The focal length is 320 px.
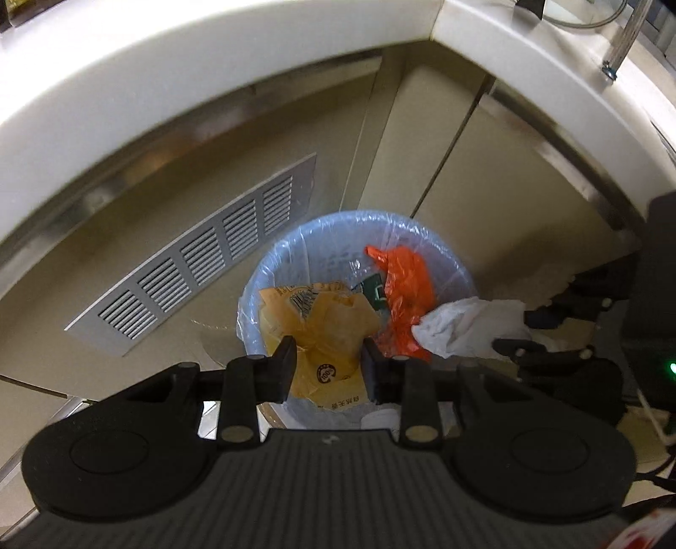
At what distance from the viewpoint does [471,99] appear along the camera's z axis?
0.209m

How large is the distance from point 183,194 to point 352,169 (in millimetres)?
192

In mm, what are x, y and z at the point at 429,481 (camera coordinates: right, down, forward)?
(18, 39, 46)

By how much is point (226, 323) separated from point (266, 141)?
0.730 feet

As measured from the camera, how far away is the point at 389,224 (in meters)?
0.337

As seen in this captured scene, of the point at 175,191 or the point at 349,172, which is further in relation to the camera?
the point at 349,172

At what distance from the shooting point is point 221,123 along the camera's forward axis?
0.142 meters

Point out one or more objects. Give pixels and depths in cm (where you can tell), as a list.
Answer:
- vent grille (199, 258): 22.0 cm
- yellow wrapper (334, 334)

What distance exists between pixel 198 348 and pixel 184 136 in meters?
0.262

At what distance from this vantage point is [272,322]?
15.8cm

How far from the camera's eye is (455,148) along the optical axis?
0.253 metres

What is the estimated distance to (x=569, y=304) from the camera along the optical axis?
177 millimetres

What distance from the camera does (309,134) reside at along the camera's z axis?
213mm

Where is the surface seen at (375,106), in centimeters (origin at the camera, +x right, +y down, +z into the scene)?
(3.9, -14.1, 24.9)

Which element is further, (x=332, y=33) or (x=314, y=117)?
(x=314, y=117)

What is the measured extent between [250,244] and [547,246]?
0.266m

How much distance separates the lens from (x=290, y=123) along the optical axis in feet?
0.618

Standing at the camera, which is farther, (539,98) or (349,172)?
(349,172)
